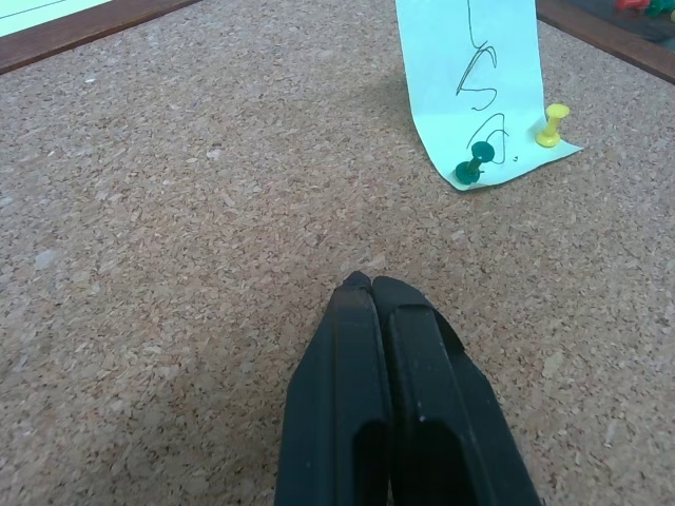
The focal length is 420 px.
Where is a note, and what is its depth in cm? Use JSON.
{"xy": [471, 79], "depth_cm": 13.6}
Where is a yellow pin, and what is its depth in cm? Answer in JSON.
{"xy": [550, 123], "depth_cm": 13.3}
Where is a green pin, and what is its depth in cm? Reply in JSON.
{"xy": [474, 164], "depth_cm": 12.2}
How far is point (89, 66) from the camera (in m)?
0.15
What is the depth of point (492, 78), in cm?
13.7
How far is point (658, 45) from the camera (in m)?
0.17
